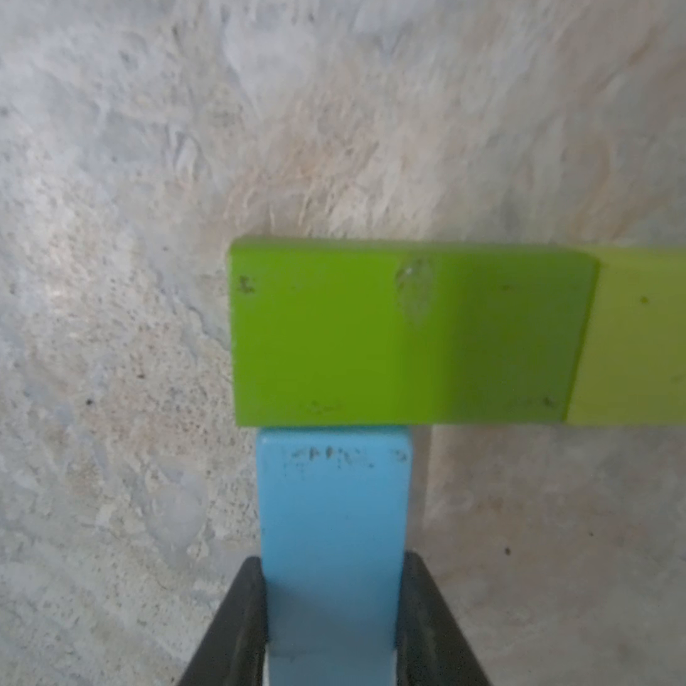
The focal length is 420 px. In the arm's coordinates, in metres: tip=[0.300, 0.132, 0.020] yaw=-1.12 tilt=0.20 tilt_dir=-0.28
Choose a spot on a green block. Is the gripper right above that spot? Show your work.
Green block: pixel (408, 334)
Spot straight below the gripper: (330, 573)
Gap right in the picture ≈ 0.011 m
Gap up in the picture ≈ 0.055 m
Picture right, in the arm's axes = (cos(yaw), sin(yaw)) = (cos(-1.12), sin(-1.12)) = (0.436, -0.900)
Picture up, in the arm's axes = (-sin(yaw), cos(yaw)) = (0.900, 0.436)
Move = gap right · picture right + gap up · picture up = 0.011 · (0.436, -0.900) + 0.055 · (0.900, 0.436) = (0.054, 0.014) m
Target = tip + move = (0.300, 0.132) + (0.054, 0.014) = (0.354, 0.146) m
Distance to move = √(0.054² + 0.014²) = 0.056 m
Lined up (within 0.02 m)? 0.056 ≥ 0.02, so no
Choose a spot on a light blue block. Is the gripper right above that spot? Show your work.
Light blue block: pixel (334, 499)
Spot straight below the gripper: (330, 573)
Gap right in the picture ≈ -0.001 m
Gap up in the picture ≈ 0.025 m
Picture right, in the arm's axes = (cos(yaw), sin(yaw)) = (cos(-1.12), sin(-1.12)) = (0.436, -0.900)
Picture up, in the arm's axes = (-sin(yaw), cos(yaw)) = (0.900, 0.436)
Move = gap right · picture right + gap up · picture up = -0.001 · (0.436, -0.900) + 0.025 · (0.900, 0.436) = (0.022, 0.012) m
Target = tip + move = (0.300, 0.132) + (0.022, 0.012) = (0.322, 0.144) m
Distance to move = √(0.022² + 0.012²) = 0.025 m
Lined up (within 0.02 m)? 0.025 ≥ 0.02, so no
